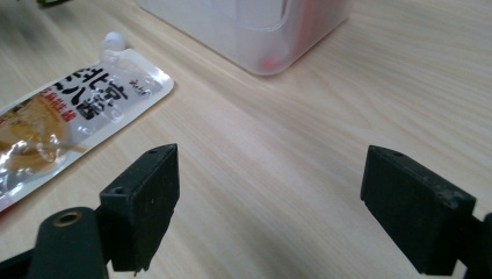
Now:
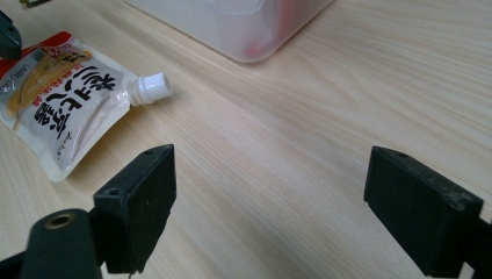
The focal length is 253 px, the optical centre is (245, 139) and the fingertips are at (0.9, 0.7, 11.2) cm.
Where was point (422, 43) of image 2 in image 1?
[432, 66]
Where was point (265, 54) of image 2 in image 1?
[280, 68]
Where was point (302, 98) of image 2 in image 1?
[315, 113]
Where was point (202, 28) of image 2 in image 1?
[220, 39]
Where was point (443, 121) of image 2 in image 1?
[451, 143]
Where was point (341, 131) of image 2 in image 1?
[353, 148]
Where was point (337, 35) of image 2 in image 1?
[349, 53]
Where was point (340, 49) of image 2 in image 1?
[352, 67]
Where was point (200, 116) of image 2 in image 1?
[215, 126]
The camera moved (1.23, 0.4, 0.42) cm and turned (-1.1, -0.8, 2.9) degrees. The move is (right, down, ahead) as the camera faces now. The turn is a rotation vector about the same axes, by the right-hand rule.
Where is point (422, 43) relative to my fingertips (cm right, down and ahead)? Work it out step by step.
In image 1: (432, 66)
Lens distortion: small, but the parallax is too slight for a reliable depth
Depth by eye ≈ 19.7 cm
Right of the camera ≈ 14.0 cm
Down from the camera ≈ -7.5 cm
Offset = (right, down, depth) - fingertips = (14.0, -7.5, 19.7) - (0.9, 0.7, 11.2) = (13.1, -8.2, 8.5) cm
Between the fingers? no
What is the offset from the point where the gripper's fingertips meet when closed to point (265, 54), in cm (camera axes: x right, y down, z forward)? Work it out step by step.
In image 1: (280, 68)
Lens distortion: small
Without the rotation = (280, 68) rotated by (1.1, 0.8, -2.9) degrees = (280, 61)
Parallax in x = 280 - 265 = 15 px
Pixels from centre = 280 - 245 = 35 px
Depth = (focal length · move right - pixels from centre · move ahead) / parallax = (253 · 1.23 - 35 · 0.42) / 15 = (311.19 - 14.7) / 15 = 296.49 / 15 = 19.8 cm
Right of the camera = (x - centre x) · depth / focal length = (265 - 245) · 19.8 / 253 = 1.6 cm
Down from the camera = (y - centre y) · depth / focal length = (54 - 139) · 19.8 / 253 = -6.7 cm
Offset = (right, down, depth) - fingertips = (1.6, -6.7, 19.8) - (0.9, 0.7, 11.2) = (0.7, -7.4, 8.6) cm
Between the fingers? no
